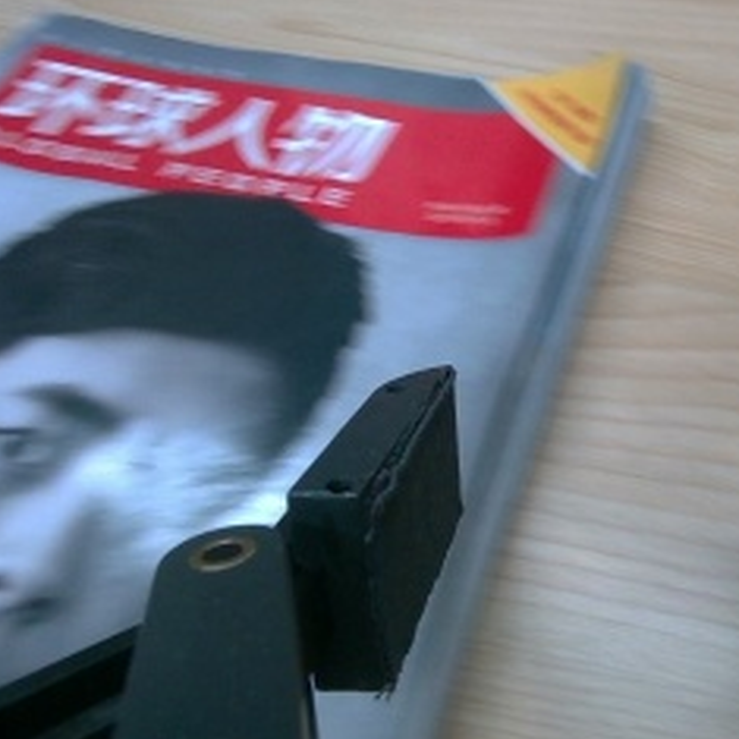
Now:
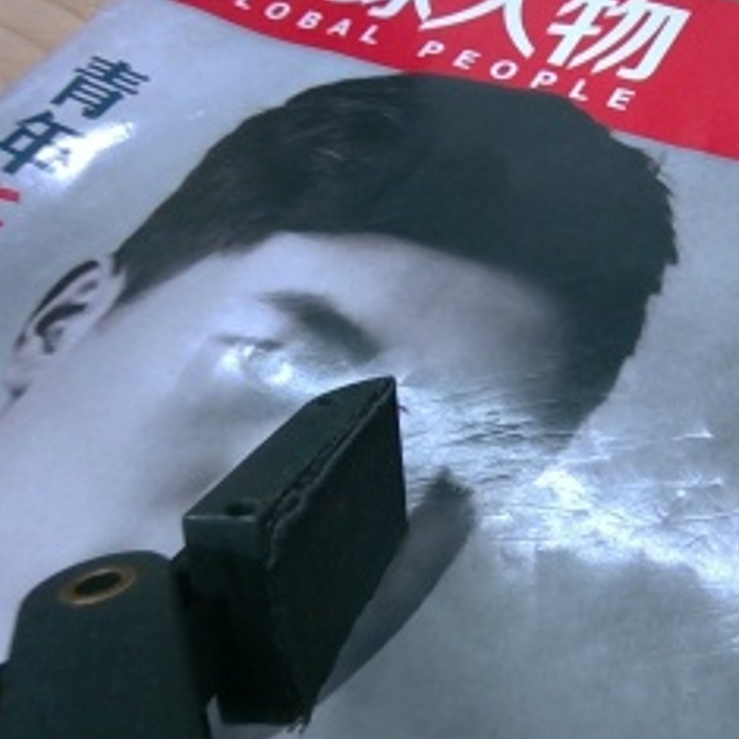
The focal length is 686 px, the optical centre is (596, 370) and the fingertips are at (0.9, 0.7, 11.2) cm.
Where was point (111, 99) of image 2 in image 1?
out of view
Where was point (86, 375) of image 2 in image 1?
out of view
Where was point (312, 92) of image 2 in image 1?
[72, 217]
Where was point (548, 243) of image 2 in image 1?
[273, 318]
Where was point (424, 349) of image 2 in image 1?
[160, 416]
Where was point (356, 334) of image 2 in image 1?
[99, 412]
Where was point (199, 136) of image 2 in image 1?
out of view
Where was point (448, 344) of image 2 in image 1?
[181, 409]
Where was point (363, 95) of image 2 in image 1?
[116, 216]
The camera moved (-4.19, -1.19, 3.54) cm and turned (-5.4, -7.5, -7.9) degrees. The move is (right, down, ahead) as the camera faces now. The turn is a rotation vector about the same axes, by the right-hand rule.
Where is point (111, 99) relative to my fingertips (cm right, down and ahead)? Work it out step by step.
In image 1: out of view, so can't triangulate
Depth by eye ≈ 15.8 cm
Right of the camera = (x - centre x) * depth / focal length = (111 - 596) * 15.8 / 686 = -11.2 cm
Down from the camera = (y - centre y) * depth / focal length = (99 - 370) * 15.8 / 686 = -6.2 cm
From the fingertips = (right, down, depth) - fingertips = (-11.2, -6.2, 15.8) - (0.9, 0.7, 11.2) = (-12.1, -6.9, 4.6) cm
Would closing now pinch that exact spot? no
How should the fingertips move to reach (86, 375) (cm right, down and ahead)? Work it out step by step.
In image 1: out of view, so can't triangulate
Depth by eye ≈ 12.1 cm
Right of the camera = (x - centre x) * depth / focal length = (86 - 596) * 12.1 / 686 = -9.0 cm
Down from the camera = (y - centre y) * depth / focal length = (375 - 370) * 12.1 / 686 = 0.1 cm
From the fingertips = (right, down, depth) - fingertips = (-9.0, 0.1, 12.1) - (0.9, 0.7, 11.2) = (-9.9, -0.6, 0.9) cm
Would closing now pinch that exact spot? no
